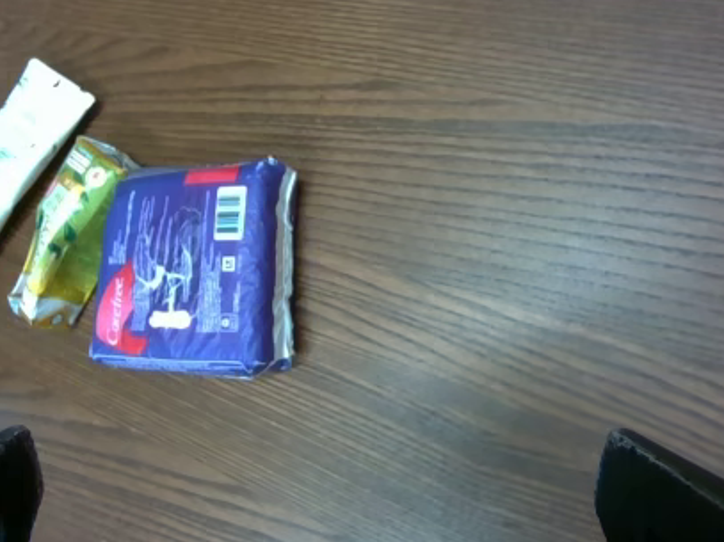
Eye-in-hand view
Q1. left or right of the gripper, the tube seen at (32, 125)?
[a] right
[b] left
A1. b

Q2. you're the gripper. is the barcode seen at (232, 194) less than 13 centimetres from your fingertips?
[a] Yes
[b] No
A2. b

Q3. Which way is the blue-purple packet from the fingertips, left or right, and how far?
[a] 7.2 centimetres right
[b] 7.2 centimetres left
A3. b

Q4. In the approach direction, what's the distance between the fingertips and the tube seen at (32, 125)?
[a] 19.1 centimetres
[b] 37.4 centimetres
A4. b

